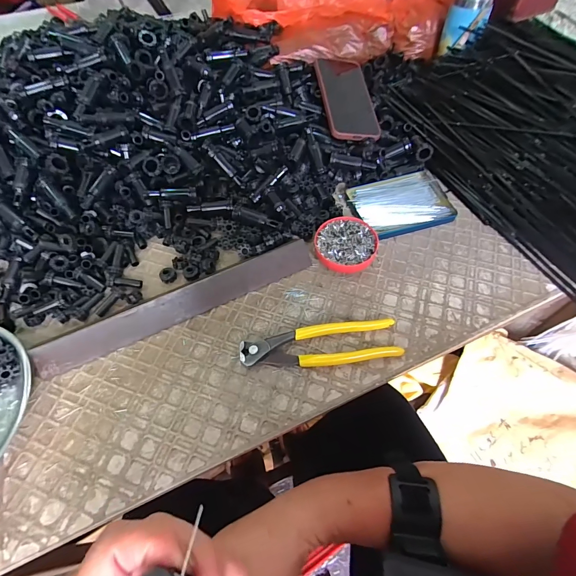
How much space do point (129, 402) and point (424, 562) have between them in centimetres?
28.5

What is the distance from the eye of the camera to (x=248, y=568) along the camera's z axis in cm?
23.0

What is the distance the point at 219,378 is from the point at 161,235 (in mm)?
220

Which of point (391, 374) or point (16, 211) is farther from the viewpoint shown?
point (16, 211)

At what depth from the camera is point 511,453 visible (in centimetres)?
85.9

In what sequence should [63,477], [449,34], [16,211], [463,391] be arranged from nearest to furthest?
[63,477], [16,211], [449,34], [463,391]

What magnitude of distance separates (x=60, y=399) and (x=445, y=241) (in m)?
0.48

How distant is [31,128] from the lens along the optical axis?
1.552 feet

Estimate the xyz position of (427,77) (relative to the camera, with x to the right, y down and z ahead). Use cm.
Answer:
(24.0, -36.2, 58.3)

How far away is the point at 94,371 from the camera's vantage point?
1.176 feet

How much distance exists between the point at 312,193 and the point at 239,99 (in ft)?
0.72

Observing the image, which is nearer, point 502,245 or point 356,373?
point 356,373

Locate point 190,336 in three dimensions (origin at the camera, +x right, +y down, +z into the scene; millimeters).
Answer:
(-109, 54, 378)

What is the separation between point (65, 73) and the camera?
0.50 m

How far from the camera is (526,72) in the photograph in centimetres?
52.1

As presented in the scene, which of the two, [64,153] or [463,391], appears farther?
[463,391]

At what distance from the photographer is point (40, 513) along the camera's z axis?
0.29 m

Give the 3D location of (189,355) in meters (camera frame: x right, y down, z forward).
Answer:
(-0.106, 0.072, 0.365)

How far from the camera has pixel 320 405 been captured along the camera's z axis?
33.1 cm

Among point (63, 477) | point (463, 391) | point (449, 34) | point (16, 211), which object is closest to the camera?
point (63, 477)

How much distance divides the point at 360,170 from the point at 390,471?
1.297ft

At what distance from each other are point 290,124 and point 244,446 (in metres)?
0.45

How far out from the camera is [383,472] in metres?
0.28
